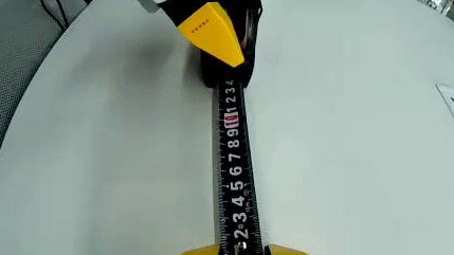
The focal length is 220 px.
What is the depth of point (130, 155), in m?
0.154
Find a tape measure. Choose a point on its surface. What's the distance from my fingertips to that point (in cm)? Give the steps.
Where the fingertips would meet: pixel (253, 243), depth ≈ 12.5 cm
Tape measure: pixel (240, 243), depth ≈ 11.3 cm
Ahead = object depth - fingertip depth = 11.3 - 12.5 = -1.2 cm
Right of the fingertips ≈ -0.7 cm
Down from the fingertips ≈ -0.6 cm
Straight-line distance = sqrt(ahead^2 + right^2 + down^2) = sqrt((-1.2)^2 + (-0.7)^2 + (-0.6)^2) = 1.5 cm
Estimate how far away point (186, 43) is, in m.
0.223
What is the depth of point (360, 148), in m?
0.170
